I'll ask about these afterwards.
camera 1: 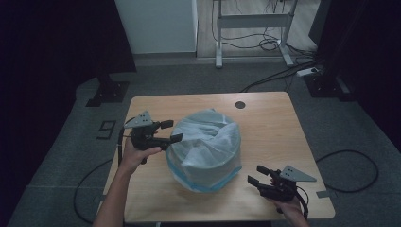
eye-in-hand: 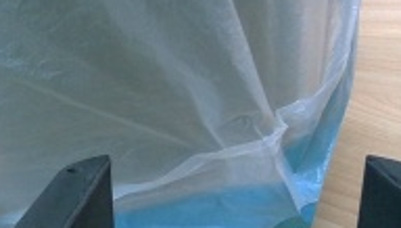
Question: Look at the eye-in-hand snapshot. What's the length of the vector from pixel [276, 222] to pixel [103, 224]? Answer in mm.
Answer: roughly 106 millimetres

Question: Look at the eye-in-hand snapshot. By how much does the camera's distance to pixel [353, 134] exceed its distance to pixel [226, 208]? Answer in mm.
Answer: roughly 108 millimetres

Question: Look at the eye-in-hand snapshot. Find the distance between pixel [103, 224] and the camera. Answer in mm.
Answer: roughly 95 millimetres

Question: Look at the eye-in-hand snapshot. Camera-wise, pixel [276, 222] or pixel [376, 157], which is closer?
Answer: pixel [376, 157]

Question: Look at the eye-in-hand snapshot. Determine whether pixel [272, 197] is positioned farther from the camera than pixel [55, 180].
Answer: yes

